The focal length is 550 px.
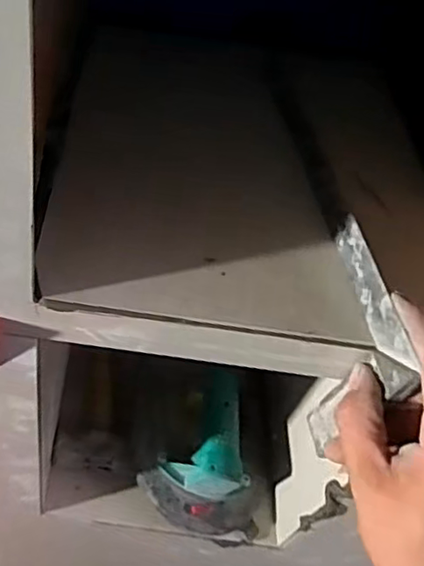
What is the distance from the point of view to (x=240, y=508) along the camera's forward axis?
69.8cm

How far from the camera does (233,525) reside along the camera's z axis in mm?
698

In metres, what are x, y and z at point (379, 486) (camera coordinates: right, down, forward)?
(0.077, 0.092, 0.325)

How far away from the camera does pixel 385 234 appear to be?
40.3cm

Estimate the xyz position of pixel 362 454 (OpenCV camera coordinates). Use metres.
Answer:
(0.073, 0.080, 0.336)

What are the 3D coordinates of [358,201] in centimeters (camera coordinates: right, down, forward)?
(10.0, -6.3, 40.8)

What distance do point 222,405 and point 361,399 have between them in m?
0.34

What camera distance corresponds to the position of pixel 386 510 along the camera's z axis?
32.3 centimetres

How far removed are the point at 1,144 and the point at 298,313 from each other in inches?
8.27

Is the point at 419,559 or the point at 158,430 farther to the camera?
the point at 158,430

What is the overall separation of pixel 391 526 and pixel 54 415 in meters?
0.44

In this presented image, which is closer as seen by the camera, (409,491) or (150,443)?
(409,491)

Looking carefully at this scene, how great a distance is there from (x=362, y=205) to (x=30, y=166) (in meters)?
0.25

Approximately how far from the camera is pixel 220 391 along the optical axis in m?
0.67

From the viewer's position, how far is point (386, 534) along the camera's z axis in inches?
12.76

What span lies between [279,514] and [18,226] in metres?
0.55

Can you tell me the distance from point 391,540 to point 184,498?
0.38 m

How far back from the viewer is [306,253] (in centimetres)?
38.6

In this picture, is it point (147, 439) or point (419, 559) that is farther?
point (147, 439)

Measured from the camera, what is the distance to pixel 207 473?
0.64m

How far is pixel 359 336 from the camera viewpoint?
0.36 m
